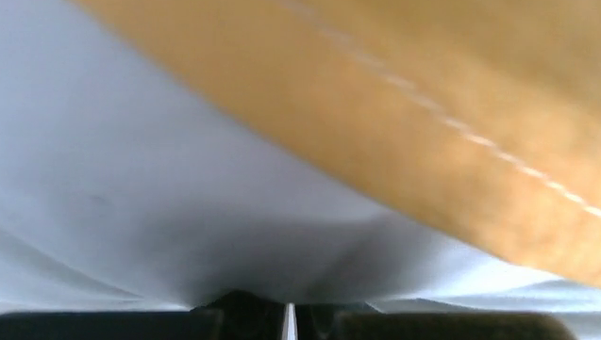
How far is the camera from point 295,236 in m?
0.085

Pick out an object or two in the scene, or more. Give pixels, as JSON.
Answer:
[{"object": "orange hem", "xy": [469, 97]}]

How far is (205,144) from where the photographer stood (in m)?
0.073

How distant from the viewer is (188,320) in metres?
0.033

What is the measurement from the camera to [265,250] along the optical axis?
3.42 inches

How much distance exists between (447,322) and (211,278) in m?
0.068

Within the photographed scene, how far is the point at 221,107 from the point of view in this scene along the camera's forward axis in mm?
70

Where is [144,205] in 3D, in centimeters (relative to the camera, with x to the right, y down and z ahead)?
(-3.1, 0.7, 8.0)

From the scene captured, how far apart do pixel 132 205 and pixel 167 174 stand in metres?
0.011

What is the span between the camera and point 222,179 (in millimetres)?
77

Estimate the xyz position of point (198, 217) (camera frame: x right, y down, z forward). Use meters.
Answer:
(-0.021, 0.010, 0.082)

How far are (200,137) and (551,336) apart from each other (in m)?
0.059

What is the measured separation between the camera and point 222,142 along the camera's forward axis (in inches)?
2.89

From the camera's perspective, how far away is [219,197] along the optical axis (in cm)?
7.9
